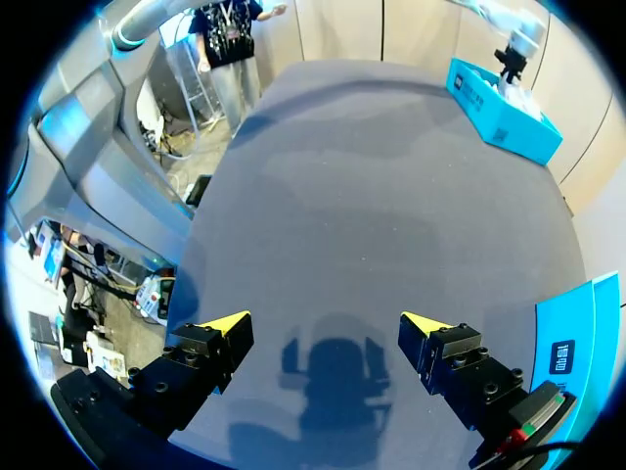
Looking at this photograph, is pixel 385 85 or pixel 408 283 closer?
pixel 408 283

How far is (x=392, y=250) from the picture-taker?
280 millimetres

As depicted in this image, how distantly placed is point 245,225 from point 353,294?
0.201 meters

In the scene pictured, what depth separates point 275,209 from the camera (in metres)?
0.325

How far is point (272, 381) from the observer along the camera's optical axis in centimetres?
21.7

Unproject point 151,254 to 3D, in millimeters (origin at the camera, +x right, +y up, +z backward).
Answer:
(-606, -45, -520)

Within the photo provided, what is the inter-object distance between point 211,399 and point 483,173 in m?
0.646

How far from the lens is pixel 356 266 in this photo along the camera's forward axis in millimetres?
275

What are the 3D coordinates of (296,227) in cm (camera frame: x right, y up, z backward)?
(-4.4, 2.0, -30.7)

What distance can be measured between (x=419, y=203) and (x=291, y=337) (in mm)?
278

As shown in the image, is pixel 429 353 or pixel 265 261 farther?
pixel 265 261

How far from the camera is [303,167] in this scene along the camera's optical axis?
1.174 ft

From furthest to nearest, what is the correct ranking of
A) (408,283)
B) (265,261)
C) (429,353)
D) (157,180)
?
(157,180) → (265,261) → (408,283) → (429,353)

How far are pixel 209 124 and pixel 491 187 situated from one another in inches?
104.46

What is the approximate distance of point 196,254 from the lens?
30.3 centimetres

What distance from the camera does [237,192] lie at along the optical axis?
13.73 inches

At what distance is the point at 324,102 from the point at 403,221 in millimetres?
399

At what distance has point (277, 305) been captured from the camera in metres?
0.261

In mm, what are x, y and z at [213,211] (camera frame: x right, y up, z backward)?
(-208, 55, -337)

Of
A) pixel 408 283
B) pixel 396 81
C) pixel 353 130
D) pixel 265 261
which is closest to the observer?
pixel 408 283

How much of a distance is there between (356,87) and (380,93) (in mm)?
81

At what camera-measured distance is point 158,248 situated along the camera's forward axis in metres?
0.534

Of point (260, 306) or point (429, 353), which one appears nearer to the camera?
point (429, 353)
